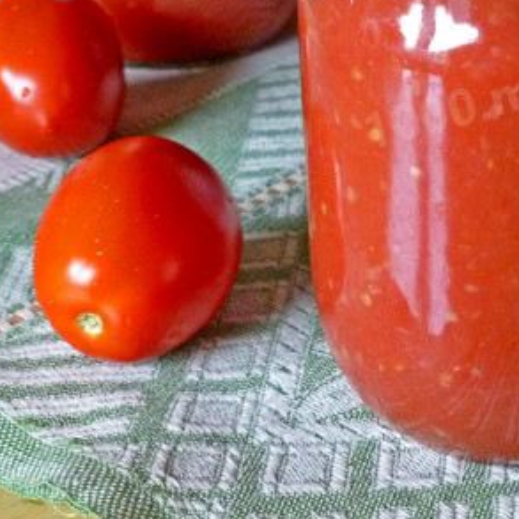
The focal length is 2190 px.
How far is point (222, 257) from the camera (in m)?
0.460
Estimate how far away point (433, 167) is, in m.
0.402
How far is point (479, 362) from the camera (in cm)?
41.7
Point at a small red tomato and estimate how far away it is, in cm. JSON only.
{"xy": [137, 250], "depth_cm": 44.6}
